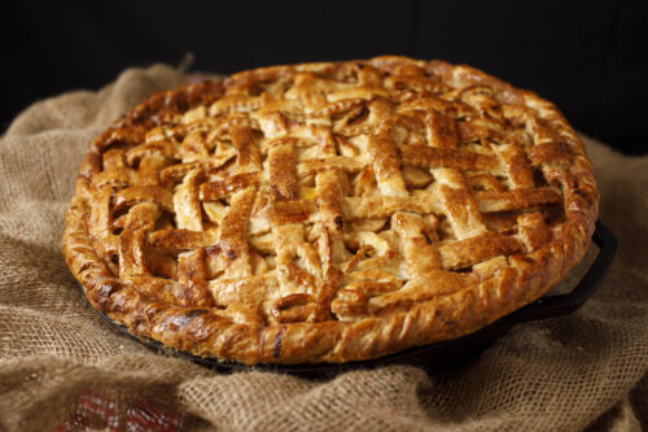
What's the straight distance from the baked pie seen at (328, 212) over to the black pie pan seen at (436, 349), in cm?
approximately 9.1 cm

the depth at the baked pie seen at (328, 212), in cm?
approximately 49.9 cm

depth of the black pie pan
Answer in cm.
approximately 46.2 cm

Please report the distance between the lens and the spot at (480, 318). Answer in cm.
approximately 46.2 cm

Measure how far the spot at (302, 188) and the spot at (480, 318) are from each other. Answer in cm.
approximately 12.4 cm

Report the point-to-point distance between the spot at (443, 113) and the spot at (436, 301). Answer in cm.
approximately 15.9 cm

